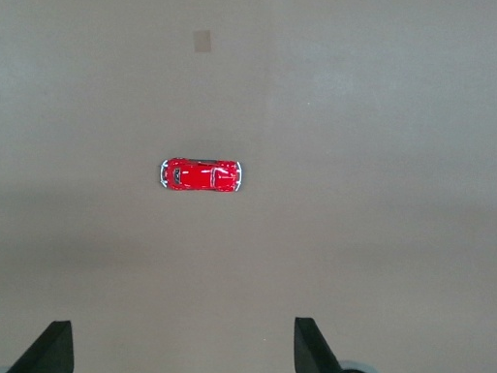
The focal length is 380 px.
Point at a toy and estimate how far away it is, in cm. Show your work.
Location: (201, 175)
Opposite edges: (160, 173), (241, 176)
Size in pixels = sqrt((241 - 160)^2 + (176 - 173)^2) = 81 px
Physical size: about 12.0 cm
Distance from the camera = focal length * physical size / size in pixels = 380 * 12.0 / 81 = 56.3 cm
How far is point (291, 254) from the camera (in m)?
0.591
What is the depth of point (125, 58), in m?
0.534
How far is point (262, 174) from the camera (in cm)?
57.0
